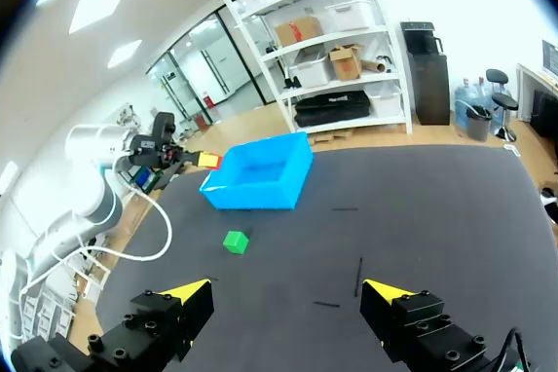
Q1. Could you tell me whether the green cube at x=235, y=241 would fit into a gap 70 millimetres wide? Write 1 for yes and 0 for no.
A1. 1

